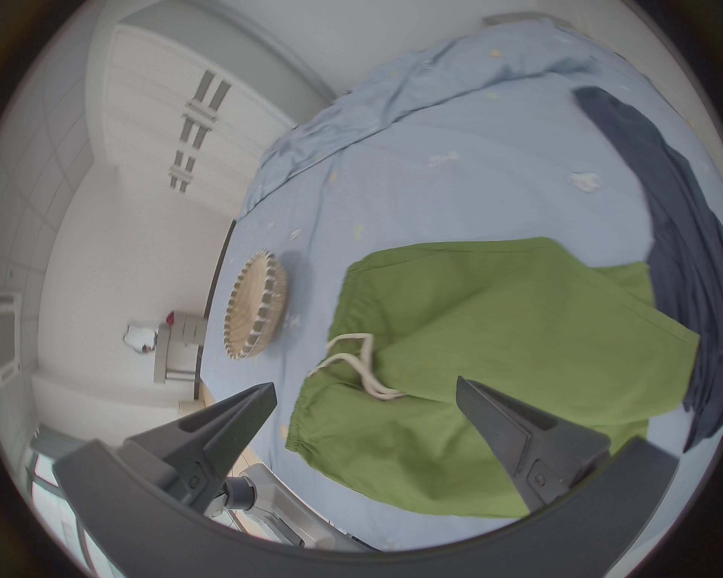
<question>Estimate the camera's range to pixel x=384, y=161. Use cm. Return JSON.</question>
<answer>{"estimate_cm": 37.4}</answer>
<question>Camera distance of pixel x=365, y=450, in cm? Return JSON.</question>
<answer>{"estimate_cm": 21.2}</answer>
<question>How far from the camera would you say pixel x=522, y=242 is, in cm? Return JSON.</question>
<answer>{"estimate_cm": 17.5}</answer>
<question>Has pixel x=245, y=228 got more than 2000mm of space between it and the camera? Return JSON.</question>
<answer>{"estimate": false}</answer>
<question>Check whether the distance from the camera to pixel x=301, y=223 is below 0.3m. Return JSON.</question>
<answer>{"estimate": false}</answer>
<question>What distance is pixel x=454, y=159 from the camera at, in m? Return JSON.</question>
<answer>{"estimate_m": 0.271}</answer>
